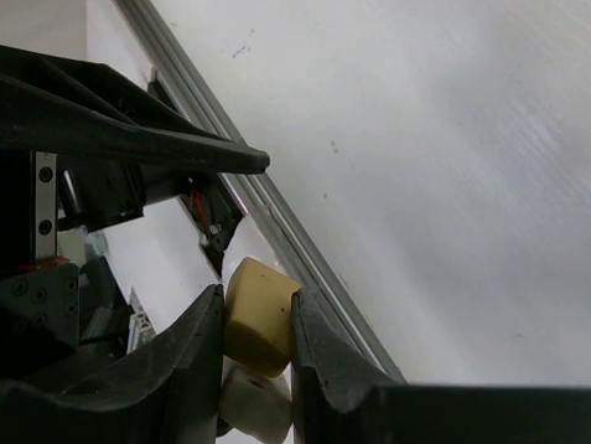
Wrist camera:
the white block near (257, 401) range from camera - 12.1 centimetres
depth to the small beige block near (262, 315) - 13.2 centimetres
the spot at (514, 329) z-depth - 26.2 centimetres
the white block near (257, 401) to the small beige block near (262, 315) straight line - 2.2 centimetres
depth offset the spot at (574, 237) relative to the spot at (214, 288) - 8.3 centimetres
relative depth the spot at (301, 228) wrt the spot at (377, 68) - 11.4 centimetres
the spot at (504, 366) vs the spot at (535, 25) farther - the spot at (504, 366)
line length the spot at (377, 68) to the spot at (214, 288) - 19.4 centimetres
